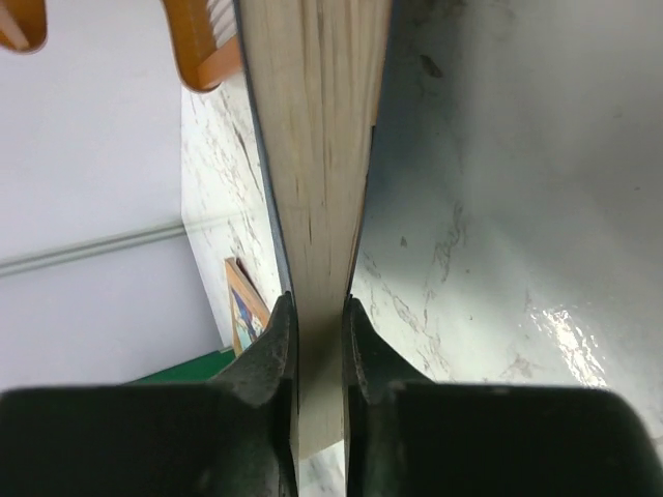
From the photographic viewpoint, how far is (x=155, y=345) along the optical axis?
2.899 feet

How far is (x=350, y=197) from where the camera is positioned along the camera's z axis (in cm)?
11.2

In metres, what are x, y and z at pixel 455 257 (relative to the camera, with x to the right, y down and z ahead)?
(0.053, 0.003, 0.171)

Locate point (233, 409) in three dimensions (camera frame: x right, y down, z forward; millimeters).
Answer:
(-10, 17, 43)

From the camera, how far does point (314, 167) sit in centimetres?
10.5

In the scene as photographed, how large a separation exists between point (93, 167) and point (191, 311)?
0.391 m

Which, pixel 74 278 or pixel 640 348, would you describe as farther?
pixel 74 278

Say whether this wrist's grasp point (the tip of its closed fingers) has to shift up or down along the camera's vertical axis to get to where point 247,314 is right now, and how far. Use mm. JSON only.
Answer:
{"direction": "down", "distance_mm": 63}

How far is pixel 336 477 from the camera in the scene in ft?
1.312

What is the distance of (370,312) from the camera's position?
9.86 inches

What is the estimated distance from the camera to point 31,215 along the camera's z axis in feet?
2.381

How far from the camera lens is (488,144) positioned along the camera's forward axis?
0.142 m

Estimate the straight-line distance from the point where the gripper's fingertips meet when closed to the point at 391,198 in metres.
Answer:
0.077

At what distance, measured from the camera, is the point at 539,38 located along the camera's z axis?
117 millimetres

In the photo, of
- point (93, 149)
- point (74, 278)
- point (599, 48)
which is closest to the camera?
point (599, 48)

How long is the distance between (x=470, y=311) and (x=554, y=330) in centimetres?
3.8

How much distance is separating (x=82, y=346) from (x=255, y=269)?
595mm

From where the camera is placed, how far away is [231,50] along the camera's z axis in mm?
279

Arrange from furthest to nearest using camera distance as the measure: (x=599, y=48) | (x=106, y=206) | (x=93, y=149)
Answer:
(x=106, y=206)
(x=93, y=149)
(x=599, y=48)

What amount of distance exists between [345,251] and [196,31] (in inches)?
13.29

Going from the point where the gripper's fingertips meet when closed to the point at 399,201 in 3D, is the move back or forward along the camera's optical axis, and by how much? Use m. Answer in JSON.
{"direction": "forward", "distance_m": 0.047}

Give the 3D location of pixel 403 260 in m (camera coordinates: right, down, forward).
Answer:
(0.037, 0.006, 0.205)

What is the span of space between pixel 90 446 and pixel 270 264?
38.0 cm

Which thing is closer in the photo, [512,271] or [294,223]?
[294,223]

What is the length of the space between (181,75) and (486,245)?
13.01 inches

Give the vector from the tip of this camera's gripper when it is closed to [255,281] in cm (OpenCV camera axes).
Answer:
(-8.7, 1.7, 33.3)

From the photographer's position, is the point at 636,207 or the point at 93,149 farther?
the point at 93,149
